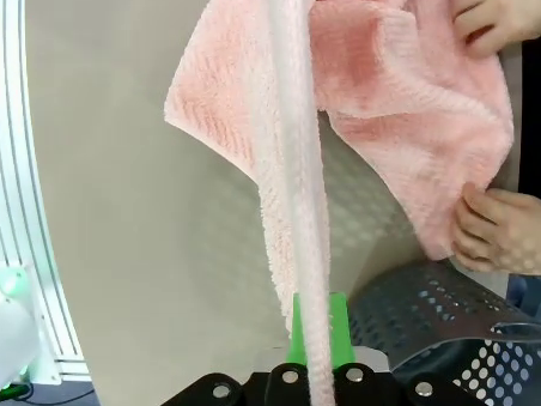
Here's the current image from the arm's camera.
Find out if point <55, 180> is farther than 71cm from the camera
No
Find out if point <228, 83> is farther than 20cm from the camera
Yes
Find out if point <518, 83> is farther than 70cm from the camera
No
Find out if point <202, 344> is farther than 93cm from the camera
No
